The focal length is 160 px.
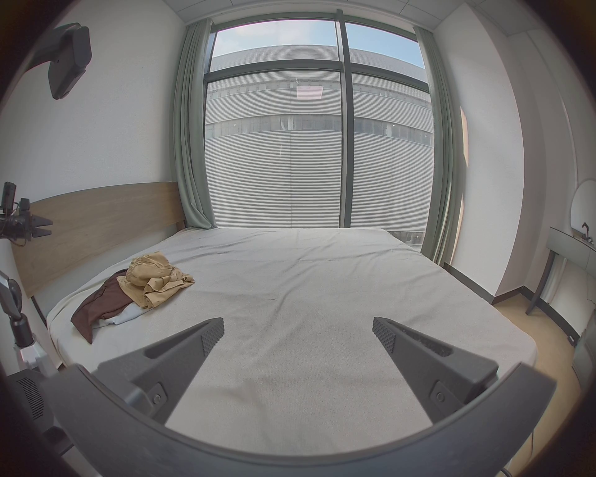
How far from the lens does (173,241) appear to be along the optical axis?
1059 mm

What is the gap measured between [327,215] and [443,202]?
1.201m

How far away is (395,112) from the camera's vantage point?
1176 millimetres

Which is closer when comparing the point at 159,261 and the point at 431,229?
the point at 159,261

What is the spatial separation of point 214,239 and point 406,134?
1.995m

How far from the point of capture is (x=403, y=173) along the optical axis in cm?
134.3

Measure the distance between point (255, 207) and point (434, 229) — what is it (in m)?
1.823

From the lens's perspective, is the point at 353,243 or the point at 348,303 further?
the point at 353,243

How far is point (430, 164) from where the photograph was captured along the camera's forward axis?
129.1 centimetres

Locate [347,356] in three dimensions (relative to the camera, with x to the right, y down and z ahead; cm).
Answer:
(11.7, 27.3, 31.3)

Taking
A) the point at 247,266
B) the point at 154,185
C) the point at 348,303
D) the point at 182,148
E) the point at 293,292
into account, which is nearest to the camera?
the point at 348,303

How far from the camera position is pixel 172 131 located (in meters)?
1.123

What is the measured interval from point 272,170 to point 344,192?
709 mm

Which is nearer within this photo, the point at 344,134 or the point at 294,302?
the point at 294,302

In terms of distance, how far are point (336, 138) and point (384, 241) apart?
1.050 meters

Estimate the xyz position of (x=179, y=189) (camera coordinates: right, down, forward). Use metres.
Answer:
(-1.109, -0.462, 1.264)

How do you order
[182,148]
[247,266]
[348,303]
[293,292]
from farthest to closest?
[182,148] → [247,266] → [293,292] → [348,303]

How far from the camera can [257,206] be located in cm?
154.9

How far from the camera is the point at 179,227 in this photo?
1.406 meters

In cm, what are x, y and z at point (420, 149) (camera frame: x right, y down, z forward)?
(126.0, -91.1, 125.8)

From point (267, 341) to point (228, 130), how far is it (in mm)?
1747

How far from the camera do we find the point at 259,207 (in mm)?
1551

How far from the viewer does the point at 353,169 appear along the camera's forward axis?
1.317 metres
